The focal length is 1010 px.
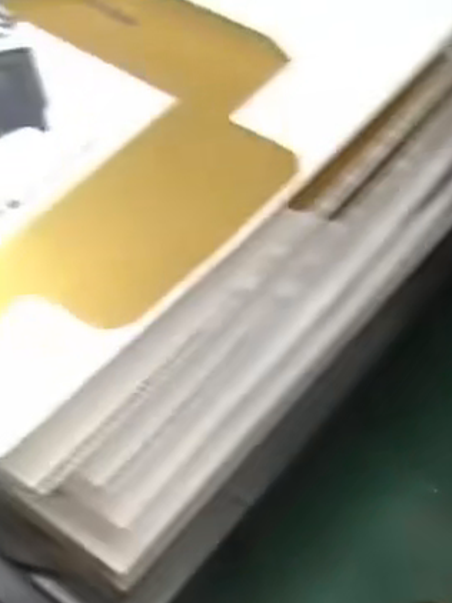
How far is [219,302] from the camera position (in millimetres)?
362

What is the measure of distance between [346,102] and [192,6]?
3.61 inches

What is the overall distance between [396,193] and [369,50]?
0.06 meters

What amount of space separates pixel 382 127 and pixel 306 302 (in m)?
0.07

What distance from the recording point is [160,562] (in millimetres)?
377

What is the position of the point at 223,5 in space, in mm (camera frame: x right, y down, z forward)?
(-1, -124, 435)

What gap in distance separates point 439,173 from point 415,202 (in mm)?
21

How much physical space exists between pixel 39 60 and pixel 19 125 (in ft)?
0.12

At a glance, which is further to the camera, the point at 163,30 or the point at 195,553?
the point at 163,30

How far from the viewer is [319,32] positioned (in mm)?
416

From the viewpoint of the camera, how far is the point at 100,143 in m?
0.40

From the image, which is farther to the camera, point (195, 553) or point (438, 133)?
point (438, 133)

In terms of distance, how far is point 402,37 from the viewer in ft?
1.34

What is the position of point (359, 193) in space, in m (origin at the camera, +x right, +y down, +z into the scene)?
(0.054, -0.043, 0.408)

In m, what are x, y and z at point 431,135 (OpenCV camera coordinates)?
(0.087, -0.071, 0.435)

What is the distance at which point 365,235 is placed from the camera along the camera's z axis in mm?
420

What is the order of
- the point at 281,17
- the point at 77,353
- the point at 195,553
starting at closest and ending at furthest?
the point at 77,353 < the point at 195,553 < the point at 281,17

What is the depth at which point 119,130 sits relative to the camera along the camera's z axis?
0.40m

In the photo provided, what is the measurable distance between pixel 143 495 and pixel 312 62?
18.2cm

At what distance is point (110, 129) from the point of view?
0.40 meters

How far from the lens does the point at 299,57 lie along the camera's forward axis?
0.41 m

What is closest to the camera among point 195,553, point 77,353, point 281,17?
point 77,353
